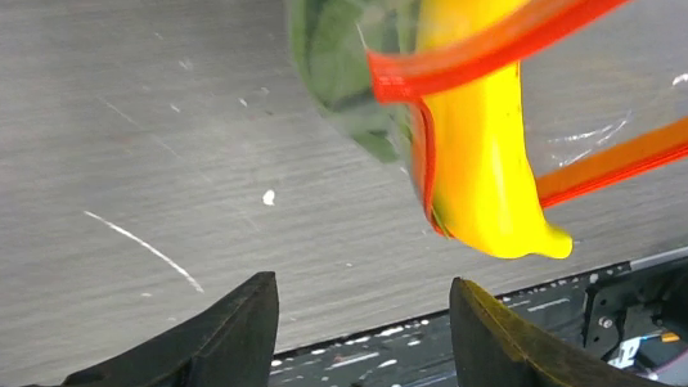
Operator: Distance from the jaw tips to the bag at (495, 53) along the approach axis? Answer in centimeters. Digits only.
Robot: 2.0
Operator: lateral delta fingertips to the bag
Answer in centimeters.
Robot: right 3.0
